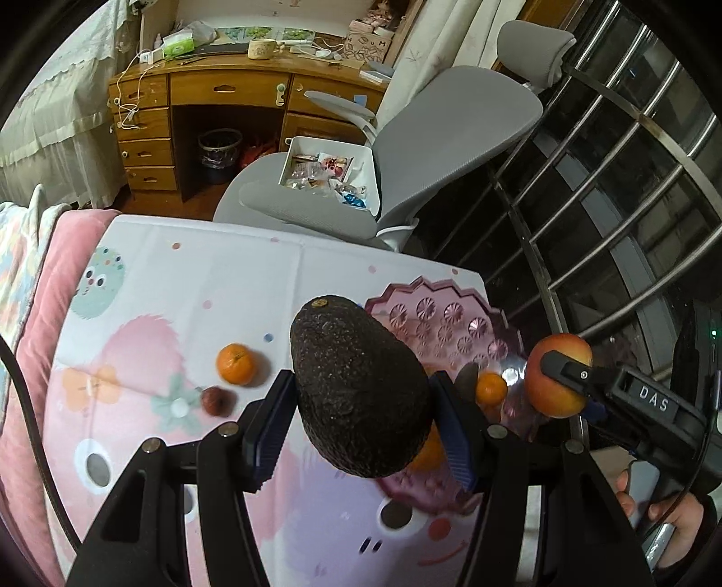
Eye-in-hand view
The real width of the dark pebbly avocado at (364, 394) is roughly 4.7 cm.
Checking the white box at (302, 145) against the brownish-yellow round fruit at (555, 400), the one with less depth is the brownish-yellow round fruit.
